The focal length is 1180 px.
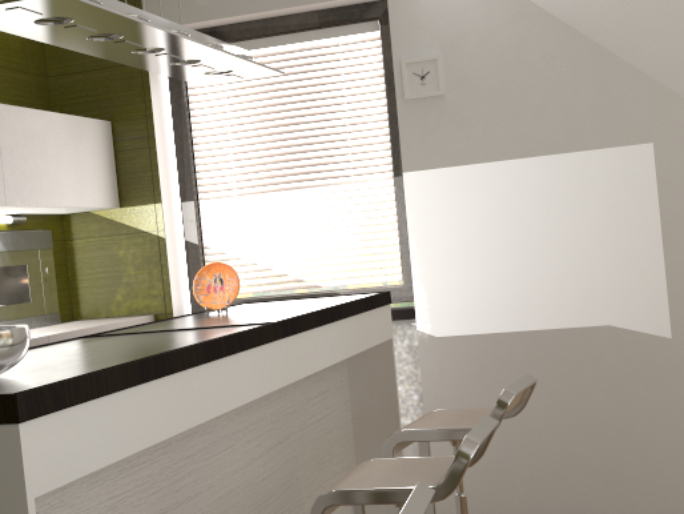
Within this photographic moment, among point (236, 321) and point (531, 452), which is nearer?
point (236, 321)

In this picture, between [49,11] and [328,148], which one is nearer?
[49,11]

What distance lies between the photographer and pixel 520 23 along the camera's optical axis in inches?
206

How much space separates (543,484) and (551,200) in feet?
4.15

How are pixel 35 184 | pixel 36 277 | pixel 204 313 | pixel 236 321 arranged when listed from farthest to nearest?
pixel 36 277 → pixel 35 184 → pixel 204 313 → pixel 236 321

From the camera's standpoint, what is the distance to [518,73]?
17.2 feet

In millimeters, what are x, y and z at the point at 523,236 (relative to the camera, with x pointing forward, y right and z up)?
(5270, 803, 90)

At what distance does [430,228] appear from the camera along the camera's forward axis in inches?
212

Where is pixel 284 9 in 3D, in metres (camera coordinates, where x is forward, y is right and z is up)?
(5.68, -0.28, 1.17)

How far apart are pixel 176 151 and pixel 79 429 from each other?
3812 millimetres

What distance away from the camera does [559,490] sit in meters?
5.27

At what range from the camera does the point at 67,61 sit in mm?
5954

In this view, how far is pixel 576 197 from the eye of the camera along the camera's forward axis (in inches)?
205

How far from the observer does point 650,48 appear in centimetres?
511

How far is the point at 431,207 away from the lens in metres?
5.38

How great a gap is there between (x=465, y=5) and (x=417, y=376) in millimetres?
1694

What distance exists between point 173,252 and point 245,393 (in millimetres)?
2828

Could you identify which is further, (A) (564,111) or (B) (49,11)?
(A) (564,111)

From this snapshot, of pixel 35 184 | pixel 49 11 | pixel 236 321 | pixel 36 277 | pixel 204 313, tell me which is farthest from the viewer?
pixel 36 277

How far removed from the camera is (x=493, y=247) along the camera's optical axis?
17.4 ft

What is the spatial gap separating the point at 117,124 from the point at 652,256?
2.65m

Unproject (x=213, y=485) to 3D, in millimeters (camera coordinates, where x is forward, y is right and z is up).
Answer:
(3441, -379, -673)

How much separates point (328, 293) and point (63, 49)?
1.82m
